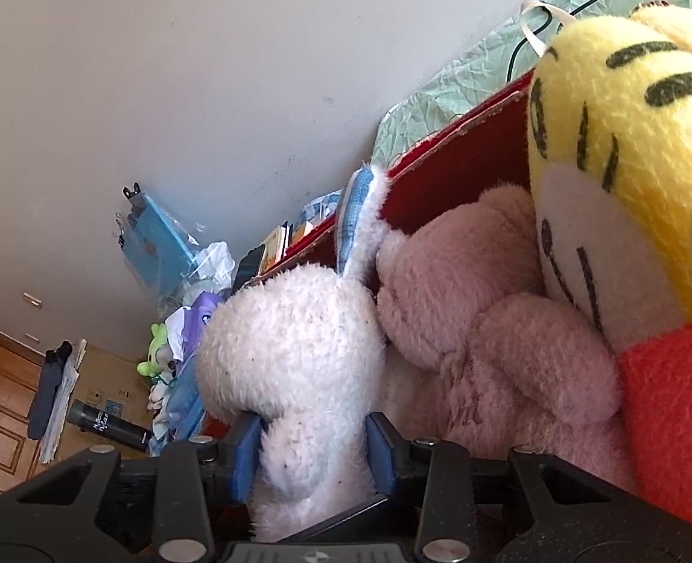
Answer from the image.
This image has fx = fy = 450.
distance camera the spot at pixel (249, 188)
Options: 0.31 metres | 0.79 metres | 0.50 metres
0.79 metres
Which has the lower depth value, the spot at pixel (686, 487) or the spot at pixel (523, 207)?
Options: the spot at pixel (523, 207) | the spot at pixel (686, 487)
the spot at pixel (686, 487)
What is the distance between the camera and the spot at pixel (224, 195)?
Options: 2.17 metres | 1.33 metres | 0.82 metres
0.82 metres
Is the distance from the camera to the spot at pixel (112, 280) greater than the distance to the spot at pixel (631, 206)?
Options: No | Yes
Yes
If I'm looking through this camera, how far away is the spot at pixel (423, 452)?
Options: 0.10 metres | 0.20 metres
0.10 metres
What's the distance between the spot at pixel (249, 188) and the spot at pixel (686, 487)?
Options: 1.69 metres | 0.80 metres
0.80 metres
